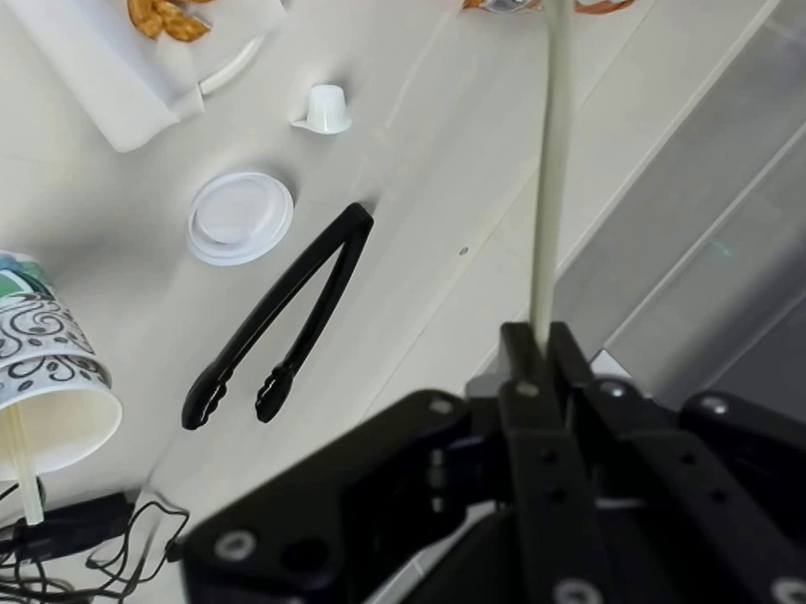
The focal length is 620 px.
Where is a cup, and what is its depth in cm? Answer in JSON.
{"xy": [24, 359], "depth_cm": 35.9}
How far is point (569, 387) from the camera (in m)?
0.134
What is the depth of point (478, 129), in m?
0.642
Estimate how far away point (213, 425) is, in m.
0.740
